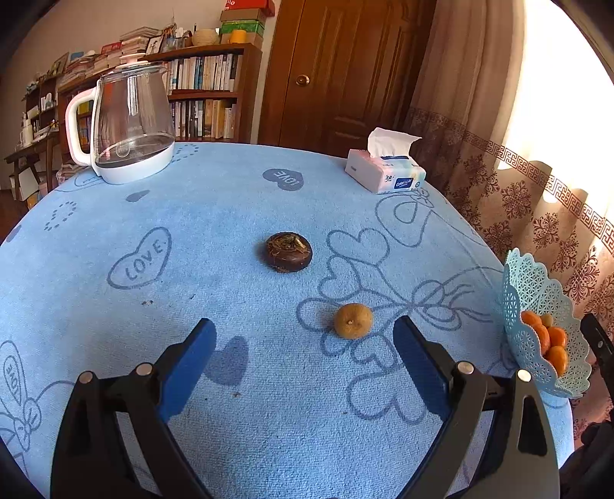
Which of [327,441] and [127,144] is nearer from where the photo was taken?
[327,441]

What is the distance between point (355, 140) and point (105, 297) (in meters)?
1.367

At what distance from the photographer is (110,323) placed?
0.420ft

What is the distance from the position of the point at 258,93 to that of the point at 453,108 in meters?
0.995

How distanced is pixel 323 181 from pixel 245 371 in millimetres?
297

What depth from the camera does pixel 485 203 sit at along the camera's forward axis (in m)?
0.614

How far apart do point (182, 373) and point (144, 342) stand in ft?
0.287

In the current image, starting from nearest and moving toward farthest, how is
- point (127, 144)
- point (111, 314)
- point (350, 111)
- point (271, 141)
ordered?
1. point (111, 314)
2. point (127, 144)
3. point (350, 111)
4. point (271, 141)

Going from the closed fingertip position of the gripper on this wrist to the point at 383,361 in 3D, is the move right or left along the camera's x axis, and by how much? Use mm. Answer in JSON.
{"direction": "right", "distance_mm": 58}

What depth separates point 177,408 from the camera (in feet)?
0.204

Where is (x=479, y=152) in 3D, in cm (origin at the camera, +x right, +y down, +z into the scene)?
(72.6, -41.7, 71.2)

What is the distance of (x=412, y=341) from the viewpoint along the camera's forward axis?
0.292 ft

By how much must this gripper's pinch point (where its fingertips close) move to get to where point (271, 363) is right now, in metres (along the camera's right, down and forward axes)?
(-0.021, 0.037, 0.011)

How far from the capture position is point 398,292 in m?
0.205

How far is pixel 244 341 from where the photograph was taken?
0.492 ft

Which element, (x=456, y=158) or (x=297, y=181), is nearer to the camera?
(x=297, y=181)

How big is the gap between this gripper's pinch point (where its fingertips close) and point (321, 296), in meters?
0.062

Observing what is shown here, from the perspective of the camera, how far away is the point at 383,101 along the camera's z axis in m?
1.071

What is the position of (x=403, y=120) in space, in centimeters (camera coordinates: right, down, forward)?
(57.3, -76.7, 111.6)

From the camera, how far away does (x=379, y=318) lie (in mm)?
181

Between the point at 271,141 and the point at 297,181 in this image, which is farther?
the point at 271,141

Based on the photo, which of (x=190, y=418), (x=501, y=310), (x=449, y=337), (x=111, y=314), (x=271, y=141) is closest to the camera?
(x=190, y=418)

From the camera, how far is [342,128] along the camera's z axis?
119.1 cm

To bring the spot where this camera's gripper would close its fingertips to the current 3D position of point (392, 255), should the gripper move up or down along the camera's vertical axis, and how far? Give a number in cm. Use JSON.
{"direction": "up", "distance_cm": 3.2}

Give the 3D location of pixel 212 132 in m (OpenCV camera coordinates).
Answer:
(-0.488, -0.642, 1.064)

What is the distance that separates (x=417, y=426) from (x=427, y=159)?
3.398 ft

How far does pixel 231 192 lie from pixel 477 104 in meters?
1.051
